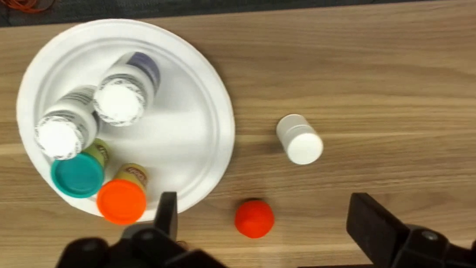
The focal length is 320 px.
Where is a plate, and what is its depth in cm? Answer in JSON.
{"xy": [177, 142], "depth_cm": 35.3}
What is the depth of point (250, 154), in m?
0.36
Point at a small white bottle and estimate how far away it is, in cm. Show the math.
Position in the image: (129, 85)
Endpoints: (106, 72), (148, 106)
Size in the image = √((148 - 106)² + (106 - 72)²) = 54 px
Physical size ≈ 4.1 cm
Depth = focal length · physical size / size in the image = 320 · 4.1 / 54 = 24.3 cm
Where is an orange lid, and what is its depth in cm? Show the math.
Position in the image: (121, 197)
Endpoints: (104, 185), (138, 219)
Size in the image = √((138 - 104)² + (219 - 185)²) = 48 px
Physical size ≈ 5.0 cm
Depth = focal length · physical size / size in the image = 320 · 5.0 / 48 = 33.3 cm
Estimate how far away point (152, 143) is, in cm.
35.4
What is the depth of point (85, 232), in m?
0.41
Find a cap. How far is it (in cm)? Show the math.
Position in the image: (253, 215)
Endpoints: (235, 219), (274, 219)
Size in the image = 274 - 235 = 39 px
Physical size ≈ 4.4 cm
Depth = focal length · physical size / size in the image = 320 · 4.4 / 39 = 36.1 cm
